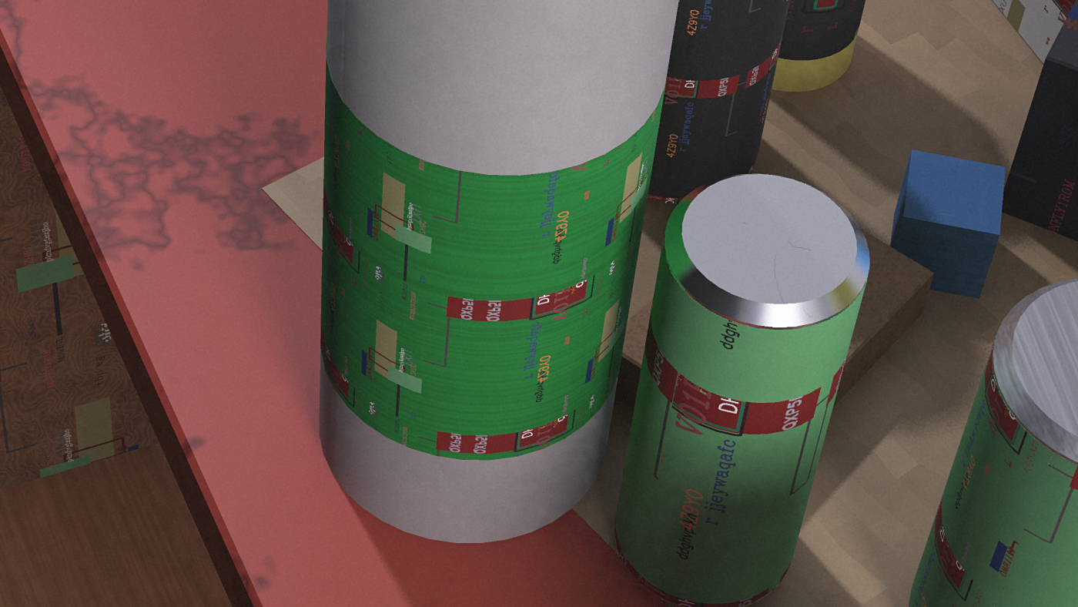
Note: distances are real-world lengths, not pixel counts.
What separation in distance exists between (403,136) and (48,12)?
0.292m

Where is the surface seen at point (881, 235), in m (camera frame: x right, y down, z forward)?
(0.113, -0.023, 0.826)

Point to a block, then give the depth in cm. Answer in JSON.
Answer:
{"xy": [949, 219], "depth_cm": 79.0}

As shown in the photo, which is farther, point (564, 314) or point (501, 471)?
point (501, 471)

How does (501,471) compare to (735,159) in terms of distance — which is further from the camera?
(735,159)

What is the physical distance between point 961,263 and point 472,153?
24.4 cm

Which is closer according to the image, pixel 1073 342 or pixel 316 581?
pixel 1073 342

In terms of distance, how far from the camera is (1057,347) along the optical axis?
636 millimetres

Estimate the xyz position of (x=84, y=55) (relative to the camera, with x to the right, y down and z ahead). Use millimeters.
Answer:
(-155, -85, 853)

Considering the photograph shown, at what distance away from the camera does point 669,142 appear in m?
0.799

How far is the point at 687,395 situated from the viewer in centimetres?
65.2

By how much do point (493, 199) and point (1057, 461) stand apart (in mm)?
155

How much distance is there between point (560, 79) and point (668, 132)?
0.675ft

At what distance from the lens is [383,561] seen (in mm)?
725

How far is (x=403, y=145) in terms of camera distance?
61.6 centimetres

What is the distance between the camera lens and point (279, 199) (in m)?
0.815

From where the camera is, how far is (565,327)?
0.668m

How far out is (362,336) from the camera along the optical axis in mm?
681
